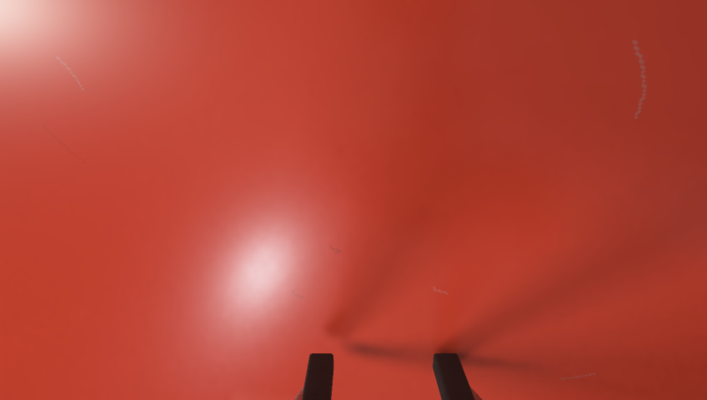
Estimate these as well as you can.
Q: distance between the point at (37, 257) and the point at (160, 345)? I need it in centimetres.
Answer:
6.3
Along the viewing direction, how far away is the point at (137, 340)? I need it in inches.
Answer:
6.4
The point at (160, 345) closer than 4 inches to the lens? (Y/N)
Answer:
N
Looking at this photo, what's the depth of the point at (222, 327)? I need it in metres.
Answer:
0.149
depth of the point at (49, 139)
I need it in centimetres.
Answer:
11.4
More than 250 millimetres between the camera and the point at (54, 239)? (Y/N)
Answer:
N
